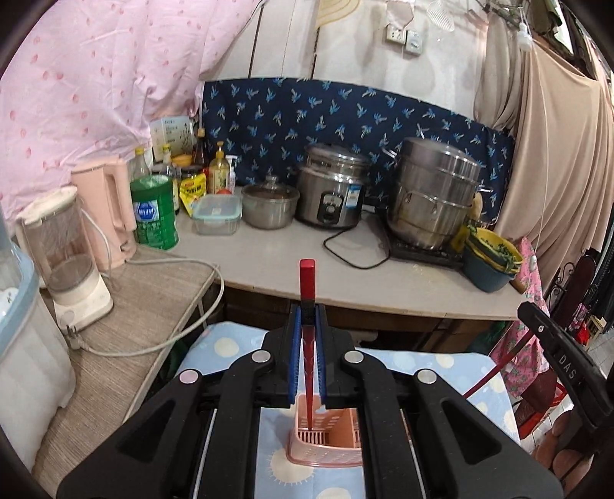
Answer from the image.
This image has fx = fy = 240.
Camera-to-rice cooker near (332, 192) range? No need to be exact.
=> Roughly 70cm from the viewpoint.
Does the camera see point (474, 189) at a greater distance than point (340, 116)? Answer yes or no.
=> no
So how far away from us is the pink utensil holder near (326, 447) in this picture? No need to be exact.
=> It's roughly 16cm from the lens.
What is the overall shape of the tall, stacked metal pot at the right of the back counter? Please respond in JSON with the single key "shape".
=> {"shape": "cylindrical"}
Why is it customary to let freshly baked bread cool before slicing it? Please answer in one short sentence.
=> Cooling allows the crumb to set so that the bread slices cleanly.
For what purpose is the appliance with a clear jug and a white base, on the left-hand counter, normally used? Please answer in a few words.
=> Blending food and drinks
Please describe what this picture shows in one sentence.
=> The picture shows a kitchen area with cookware and bottles on a counter, a patterned dark blue cloth on the wall behind, and a black gripper in front of a pink container on a cloth-covered table.
